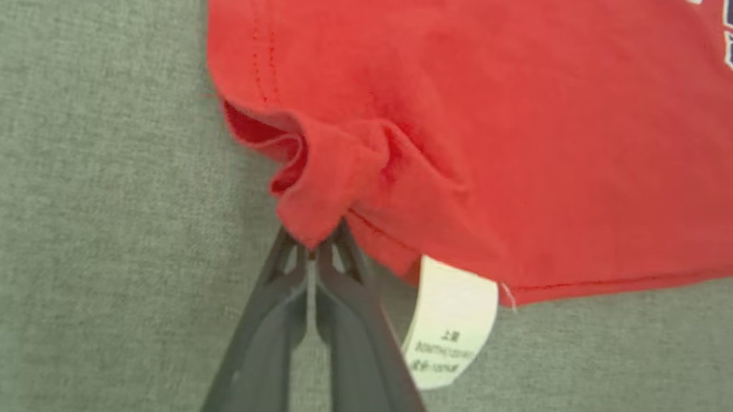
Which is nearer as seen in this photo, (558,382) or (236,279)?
(236,279)

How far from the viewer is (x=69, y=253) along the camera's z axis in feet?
0.288

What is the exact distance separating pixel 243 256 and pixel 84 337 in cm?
3.9

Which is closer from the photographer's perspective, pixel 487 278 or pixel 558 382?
pixel 487 278

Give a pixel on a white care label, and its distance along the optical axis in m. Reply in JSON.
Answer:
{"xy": [450, 322], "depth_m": 0.104}

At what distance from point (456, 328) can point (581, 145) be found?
0.276 ft

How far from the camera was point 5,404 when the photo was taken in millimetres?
82

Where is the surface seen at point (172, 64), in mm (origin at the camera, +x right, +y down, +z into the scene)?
(-49, -35, 100)

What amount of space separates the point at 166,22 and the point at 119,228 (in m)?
0.053

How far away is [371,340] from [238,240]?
47mm

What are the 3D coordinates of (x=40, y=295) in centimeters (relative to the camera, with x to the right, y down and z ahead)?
(-7.1, 2.0, 8.5)

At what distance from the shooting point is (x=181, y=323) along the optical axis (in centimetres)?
9.6

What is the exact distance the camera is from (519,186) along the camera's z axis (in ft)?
0.455

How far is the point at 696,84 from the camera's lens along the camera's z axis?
18.2 centimetres

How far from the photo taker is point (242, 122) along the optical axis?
0.102 metres

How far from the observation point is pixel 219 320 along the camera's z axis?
99 mm

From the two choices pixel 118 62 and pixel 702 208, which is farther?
pixel 702 208

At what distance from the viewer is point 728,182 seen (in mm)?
180
